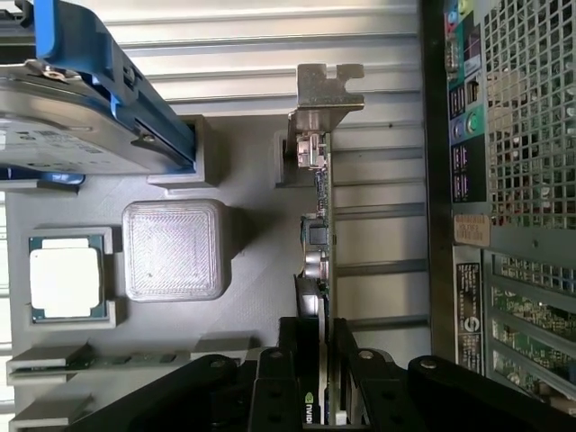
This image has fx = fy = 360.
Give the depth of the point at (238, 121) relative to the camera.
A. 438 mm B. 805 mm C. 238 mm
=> C. 238 mm
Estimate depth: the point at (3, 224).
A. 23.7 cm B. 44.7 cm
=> A. 23.7 cm
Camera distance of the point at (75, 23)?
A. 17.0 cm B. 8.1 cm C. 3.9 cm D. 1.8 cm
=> B. 8.1 cm
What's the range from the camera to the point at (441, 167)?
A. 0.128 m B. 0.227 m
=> B. 0.227 m
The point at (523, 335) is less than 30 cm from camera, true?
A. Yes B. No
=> A. Yes
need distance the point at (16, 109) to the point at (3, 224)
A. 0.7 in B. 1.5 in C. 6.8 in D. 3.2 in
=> C. 6.8 in
